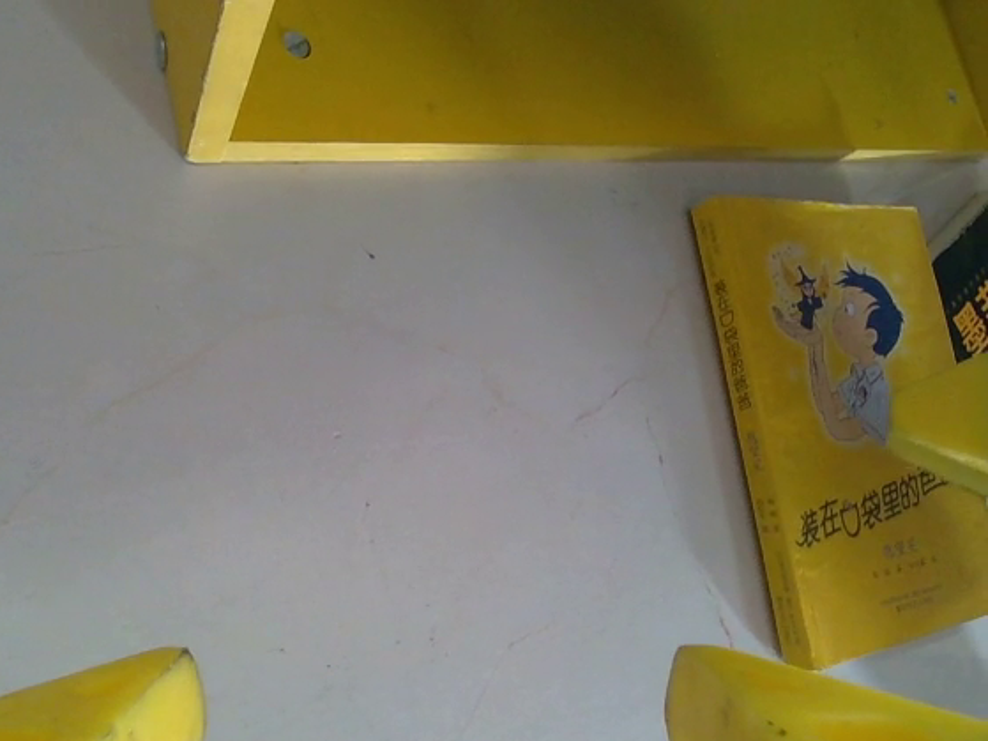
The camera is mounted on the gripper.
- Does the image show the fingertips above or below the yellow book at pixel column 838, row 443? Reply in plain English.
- In the image, the fingertips are below the yellow book at pixel column 838, row 443.
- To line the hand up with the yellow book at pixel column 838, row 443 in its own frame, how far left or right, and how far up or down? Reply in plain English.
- Shift 18.8 cm to the right and 7.4 cm down.
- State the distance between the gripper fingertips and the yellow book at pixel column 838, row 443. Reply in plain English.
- Close to 29.5 cm.
